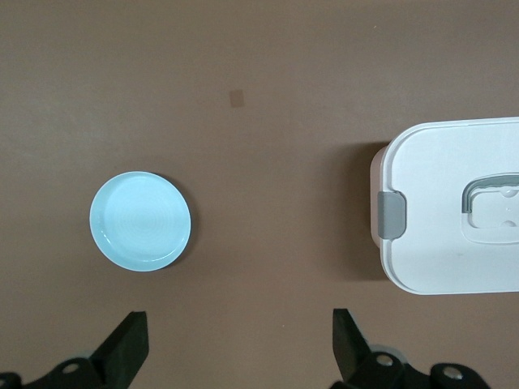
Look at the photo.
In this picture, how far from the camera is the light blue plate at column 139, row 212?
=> Roughly 58 cm.
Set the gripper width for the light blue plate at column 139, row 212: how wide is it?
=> 19 cm wide.
